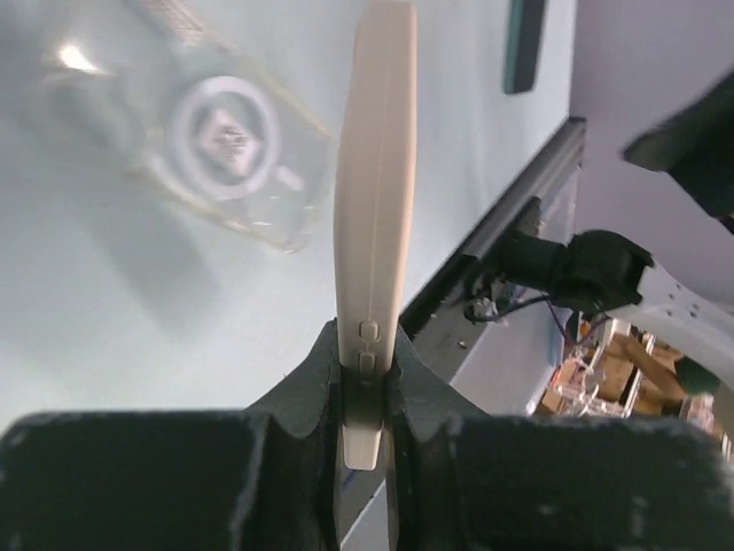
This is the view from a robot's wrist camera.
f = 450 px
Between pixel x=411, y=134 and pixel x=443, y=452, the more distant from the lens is pixel x=411, y=134.
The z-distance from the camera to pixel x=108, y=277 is 19 centimetres.
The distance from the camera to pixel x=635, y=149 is 23 centimetres.
